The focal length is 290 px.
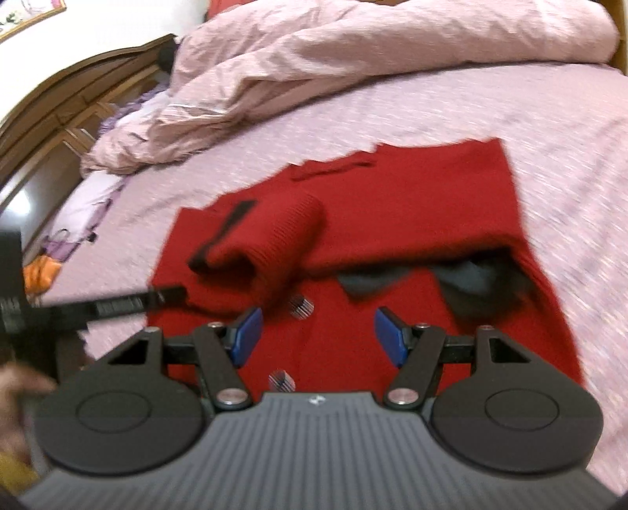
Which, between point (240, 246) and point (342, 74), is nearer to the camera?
point (240, 246)

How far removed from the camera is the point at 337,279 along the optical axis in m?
0.26

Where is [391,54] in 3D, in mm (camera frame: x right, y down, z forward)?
(156, -400, 518)

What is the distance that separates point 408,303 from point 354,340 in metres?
0.05

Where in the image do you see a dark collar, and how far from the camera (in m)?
[467,275], 0.211 m

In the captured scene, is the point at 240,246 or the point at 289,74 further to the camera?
the point at 289,74

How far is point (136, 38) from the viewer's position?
4.312 ft

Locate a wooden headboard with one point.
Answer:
(75, 106)

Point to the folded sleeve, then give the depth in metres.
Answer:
(271, 235), 0.253 metres

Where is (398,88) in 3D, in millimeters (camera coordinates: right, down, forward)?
(165, -316, 526)

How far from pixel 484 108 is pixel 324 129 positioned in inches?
11.24

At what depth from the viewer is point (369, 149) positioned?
0.41 m

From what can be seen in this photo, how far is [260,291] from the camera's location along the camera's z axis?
0.25 meters

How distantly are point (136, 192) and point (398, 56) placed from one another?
30.24 inches

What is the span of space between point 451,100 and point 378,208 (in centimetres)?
30.1

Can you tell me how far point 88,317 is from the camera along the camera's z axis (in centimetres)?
15.0

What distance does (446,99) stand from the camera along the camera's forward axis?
0.43 m

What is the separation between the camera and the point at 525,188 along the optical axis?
25.1 cm

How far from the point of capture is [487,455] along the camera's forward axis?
0.04m

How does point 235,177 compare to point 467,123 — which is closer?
point 467,123
